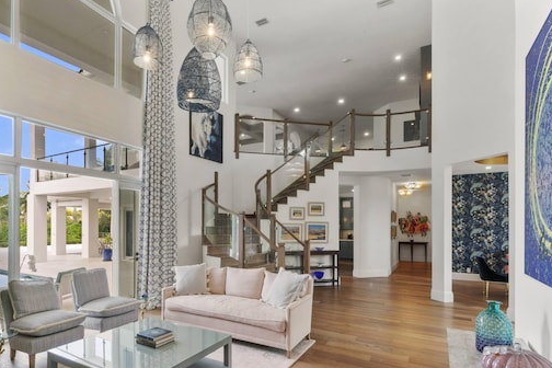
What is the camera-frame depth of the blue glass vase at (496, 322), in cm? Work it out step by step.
Edges: (493, 299), (493, 346)
Physical span across the view ≈ 24.2 cm
Span in pixels = 346 − 299 = 47 px
Focal length ≈ 320 px
Depth = focal length × physical span ÷ span in pixels = 320 × 24.2 ÷ 47 = 164.8 cm
